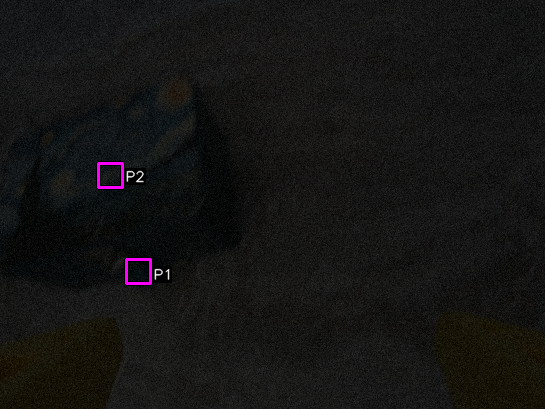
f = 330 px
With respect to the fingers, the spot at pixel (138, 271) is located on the left.
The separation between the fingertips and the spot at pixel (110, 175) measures 196 millimetres.
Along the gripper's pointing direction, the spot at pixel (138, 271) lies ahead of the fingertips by 140 millimetres.
